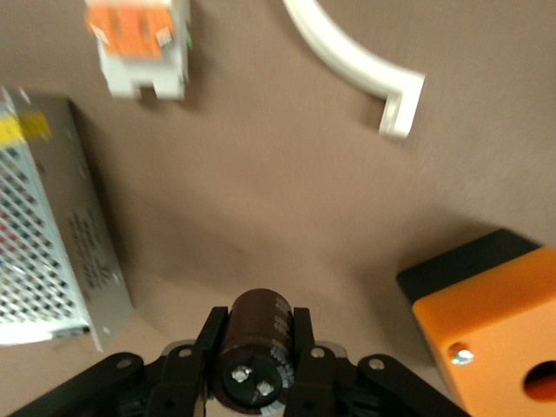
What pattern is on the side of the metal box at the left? It has a grid of small holes, like a mesh.
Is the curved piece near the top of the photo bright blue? No, the curved piece is white.
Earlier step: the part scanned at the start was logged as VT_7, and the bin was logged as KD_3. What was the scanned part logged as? VT_7
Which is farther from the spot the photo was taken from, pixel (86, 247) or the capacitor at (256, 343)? pixel (86, 247)
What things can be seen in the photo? Power supply, relay-like module, white curved piece, orange and black part, capacitor, black gripper
